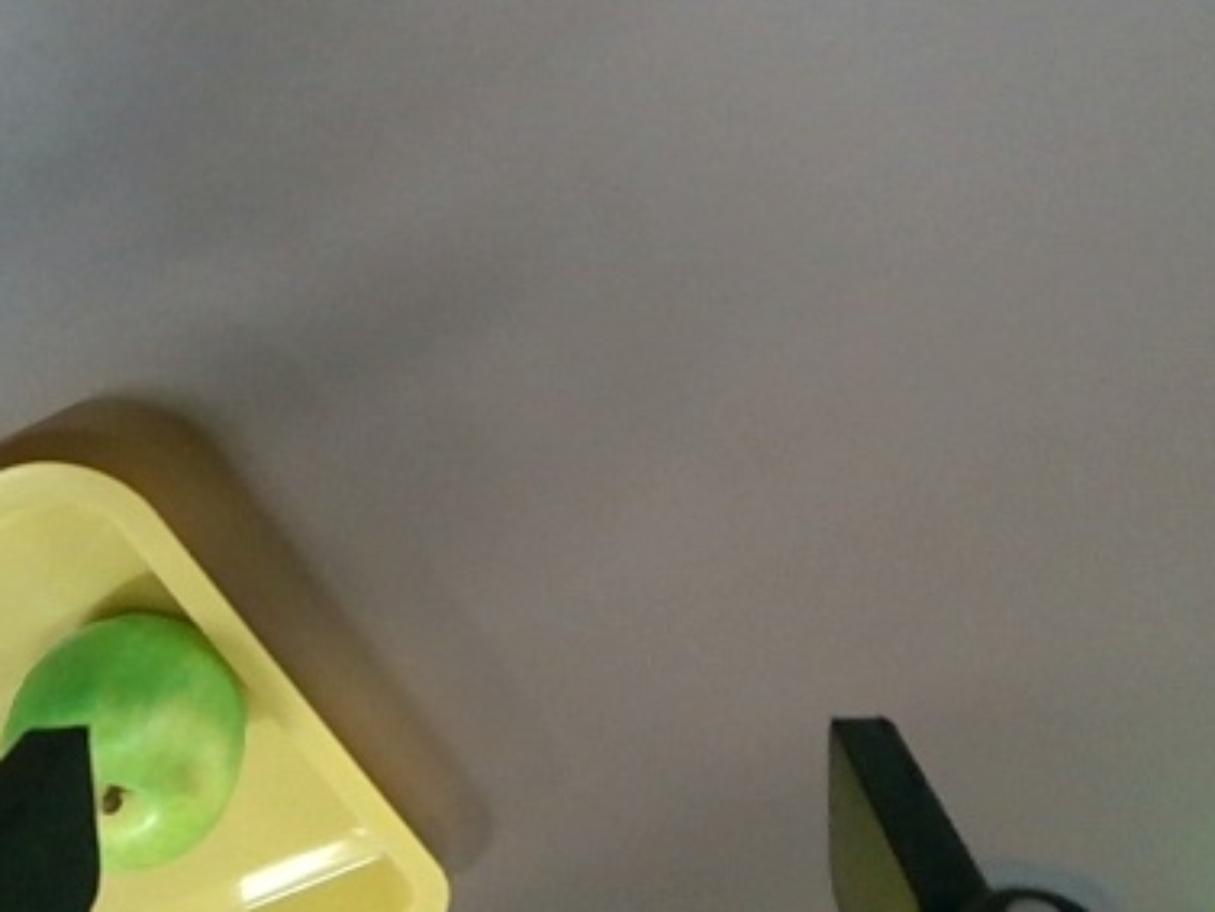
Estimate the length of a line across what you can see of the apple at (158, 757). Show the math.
Real span ≈ 8.2 cm
Edges: (61, 642), (215, 824)
Span in pixels = √((215 - 61)² + (824 - 642)²) = 238 px
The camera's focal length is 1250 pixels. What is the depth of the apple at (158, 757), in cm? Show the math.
Depth = focal length · real span / span in pixels = 1250 · 8.2 / 238 = 43.1 cm
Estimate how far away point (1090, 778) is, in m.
0.525
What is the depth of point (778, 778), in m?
0.518
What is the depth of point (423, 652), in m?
0.478
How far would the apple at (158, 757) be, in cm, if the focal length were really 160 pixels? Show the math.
Depth = focal length · real span / span in pixels = 160 · 8.2 / 238 = 5.5 cm
